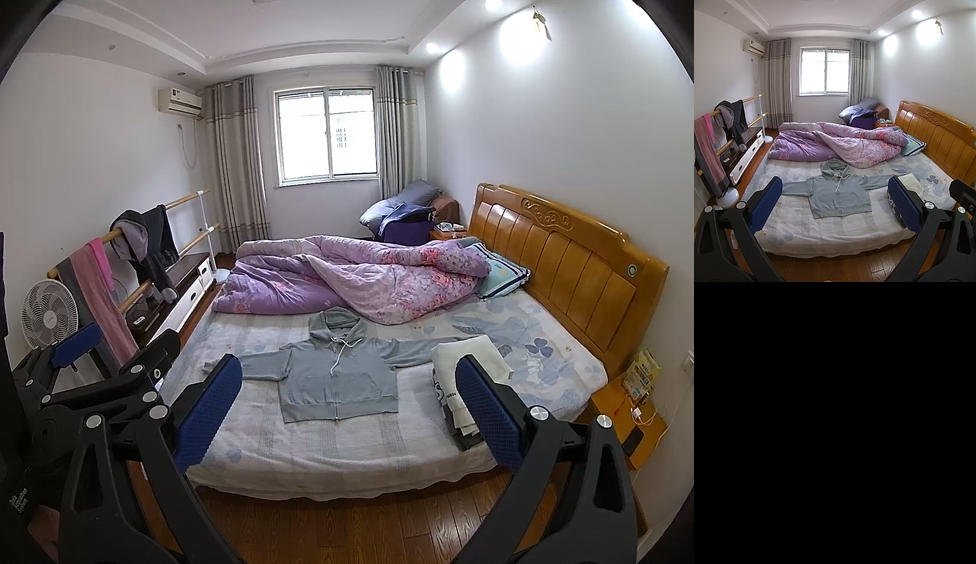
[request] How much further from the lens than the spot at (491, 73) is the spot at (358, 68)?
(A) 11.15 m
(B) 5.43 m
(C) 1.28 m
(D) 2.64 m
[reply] C
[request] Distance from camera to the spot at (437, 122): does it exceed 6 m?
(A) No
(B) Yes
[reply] A
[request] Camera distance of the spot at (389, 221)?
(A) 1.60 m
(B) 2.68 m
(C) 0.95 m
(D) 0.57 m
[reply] B
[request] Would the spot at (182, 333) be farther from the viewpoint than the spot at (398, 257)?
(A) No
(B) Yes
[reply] B
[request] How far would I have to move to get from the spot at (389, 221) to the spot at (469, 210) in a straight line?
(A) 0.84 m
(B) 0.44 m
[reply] A
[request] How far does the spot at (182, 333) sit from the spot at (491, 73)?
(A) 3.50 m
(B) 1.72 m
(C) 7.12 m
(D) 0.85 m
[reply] A
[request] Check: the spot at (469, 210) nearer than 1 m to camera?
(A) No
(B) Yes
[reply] A
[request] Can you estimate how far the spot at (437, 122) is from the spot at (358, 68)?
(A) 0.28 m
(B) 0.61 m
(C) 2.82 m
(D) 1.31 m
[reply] D
